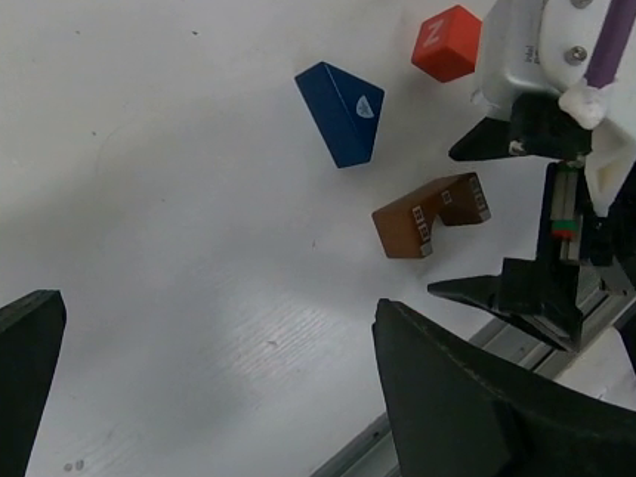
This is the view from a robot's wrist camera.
Suppose the image is rotated 180 degrees. Which of the brown block located at (453, 198) or the red cube located at (447, 46) would end up nearer the top edge?

The brown block

Which of the red cube located at (447, 46) or the brown block located at (453, 198) sits with a smaller gap to the image's lower border?

The brown block

